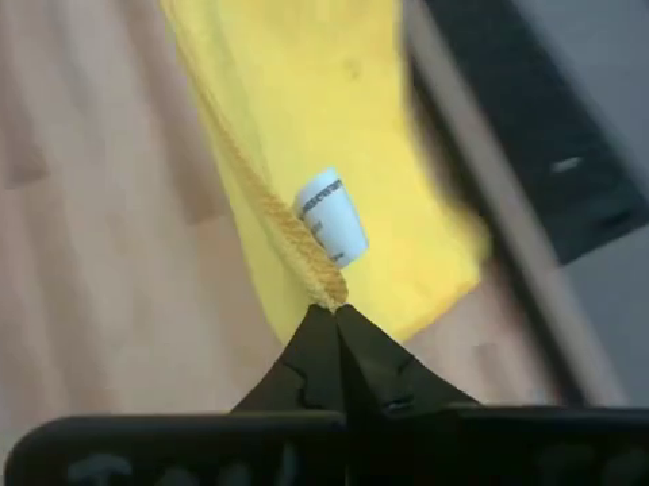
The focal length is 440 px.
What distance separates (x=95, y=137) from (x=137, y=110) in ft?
0.143

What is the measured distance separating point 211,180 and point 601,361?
346mm

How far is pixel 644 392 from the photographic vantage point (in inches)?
14.26

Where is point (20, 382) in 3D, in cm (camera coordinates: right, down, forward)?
(-23.3, 10.7, 31.5)

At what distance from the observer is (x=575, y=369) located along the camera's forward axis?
360 millimetres

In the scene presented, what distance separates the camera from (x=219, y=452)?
1.36 inches

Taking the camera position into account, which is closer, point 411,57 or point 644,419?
point 644,419

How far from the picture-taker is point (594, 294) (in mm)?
378

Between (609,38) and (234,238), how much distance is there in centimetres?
40.6

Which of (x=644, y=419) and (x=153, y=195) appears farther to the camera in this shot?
(x=153, y=195)

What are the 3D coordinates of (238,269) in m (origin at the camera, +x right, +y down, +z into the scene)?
(-0.070, 0.021, 0.353)

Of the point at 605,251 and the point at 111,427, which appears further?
the point at 605,251

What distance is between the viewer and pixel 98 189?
0.356m

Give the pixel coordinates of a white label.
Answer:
(331,215)

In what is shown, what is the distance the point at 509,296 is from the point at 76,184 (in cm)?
37.2

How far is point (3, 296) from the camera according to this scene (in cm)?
32.8

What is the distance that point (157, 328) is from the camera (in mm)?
335

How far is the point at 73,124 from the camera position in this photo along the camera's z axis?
36.8 cm
